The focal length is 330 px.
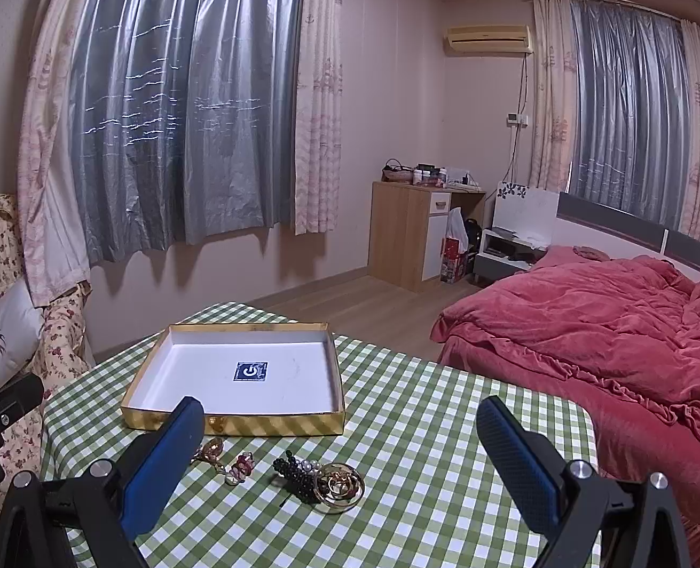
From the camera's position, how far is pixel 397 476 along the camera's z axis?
307 millimetres

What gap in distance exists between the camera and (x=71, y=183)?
823mm

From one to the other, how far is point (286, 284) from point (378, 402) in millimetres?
1614

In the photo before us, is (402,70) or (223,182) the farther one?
(402,70)

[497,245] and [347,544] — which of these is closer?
[347,544]

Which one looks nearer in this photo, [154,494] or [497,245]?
[154,494]

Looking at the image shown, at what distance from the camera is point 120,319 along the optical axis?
4.182 feet

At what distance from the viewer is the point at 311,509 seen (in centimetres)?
26.2

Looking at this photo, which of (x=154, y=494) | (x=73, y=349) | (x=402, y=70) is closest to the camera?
(x=154, y=494)

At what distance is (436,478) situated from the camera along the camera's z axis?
0.992ft

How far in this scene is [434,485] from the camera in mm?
294

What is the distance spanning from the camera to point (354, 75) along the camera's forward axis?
5.994 feet

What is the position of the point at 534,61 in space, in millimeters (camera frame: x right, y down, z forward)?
(1490, -1827, 1881)

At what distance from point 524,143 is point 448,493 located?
2709 millimetres

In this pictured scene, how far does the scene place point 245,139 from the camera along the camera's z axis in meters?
1.465

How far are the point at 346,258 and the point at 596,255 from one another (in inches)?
70.26

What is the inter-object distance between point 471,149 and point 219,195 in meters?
2.143

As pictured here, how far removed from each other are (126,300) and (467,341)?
1.429 meters

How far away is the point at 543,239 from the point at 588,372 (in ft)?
6.268

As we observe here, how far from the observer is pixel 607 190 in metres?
1.787

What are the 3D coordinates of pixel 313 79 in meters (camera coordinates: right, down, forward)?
(-0.174, -1.043, 1.428)

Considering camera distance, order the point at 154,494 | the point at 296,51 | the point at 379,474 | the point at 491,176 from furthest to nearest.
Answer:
the point at 491,176 → the point at 296,51 → the point at 379,474 → the point at 154,494

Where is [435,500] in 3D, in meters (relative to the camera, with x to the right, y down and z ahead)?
(0.091, 0.219, 0.276)
